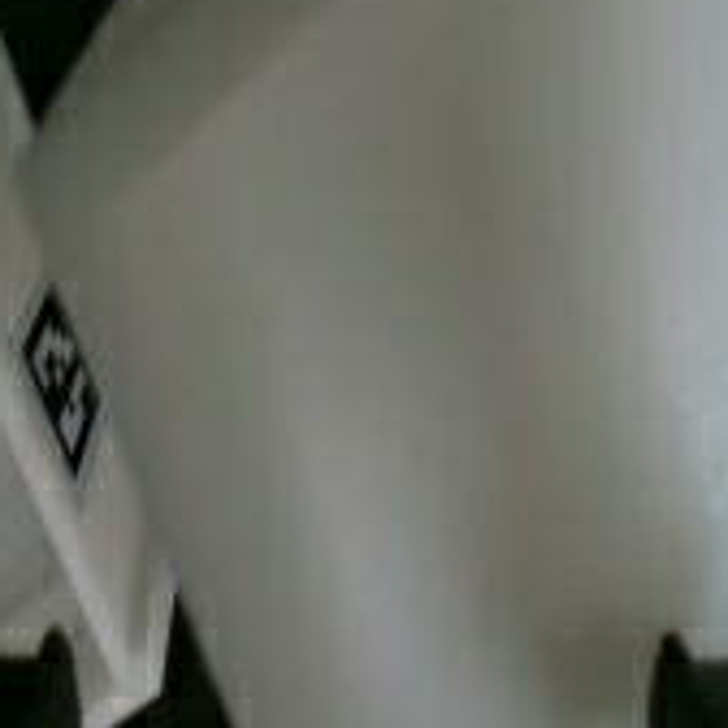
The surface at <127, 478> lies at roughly 16.3 centimetres from the camera.
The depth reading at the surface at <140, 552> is 16.2 centimetres.
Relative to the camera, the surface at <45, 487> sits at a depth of 13.8 centimetres.
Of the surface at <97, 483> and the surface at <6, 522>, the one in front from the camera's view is the surface at <97, 483>.
